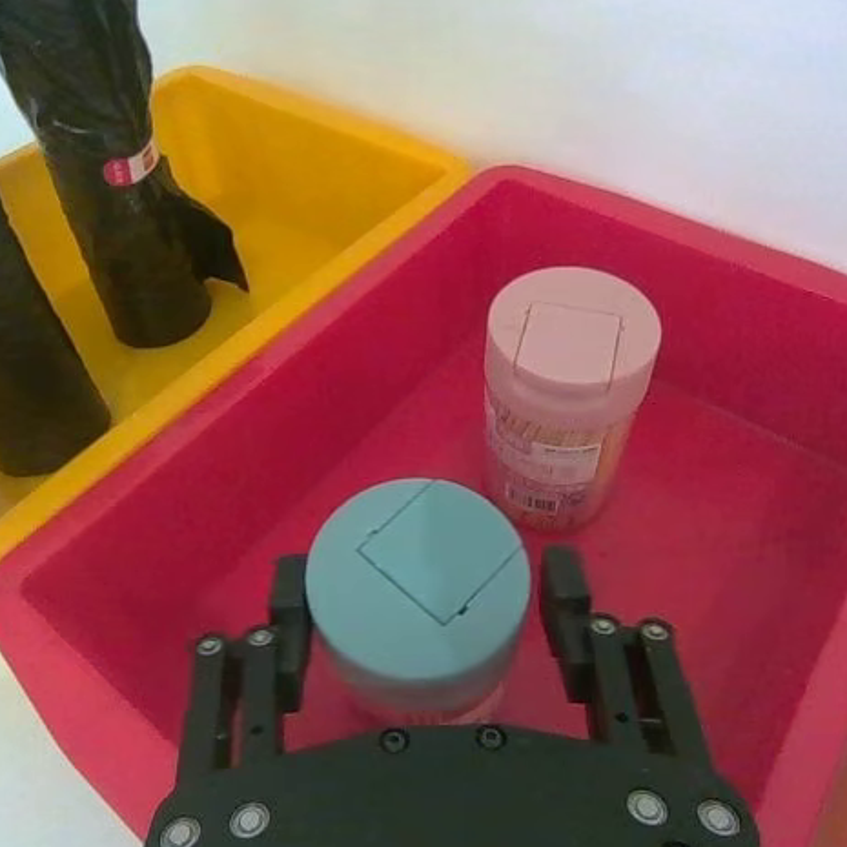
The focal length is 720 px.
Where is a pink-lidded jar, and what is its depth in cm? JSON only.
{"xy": [574, 336], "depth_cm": 20.3}
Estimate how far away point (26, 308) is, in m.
0.23
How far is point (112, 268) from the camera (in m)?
0.29
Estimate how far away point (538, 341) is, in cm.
20.2
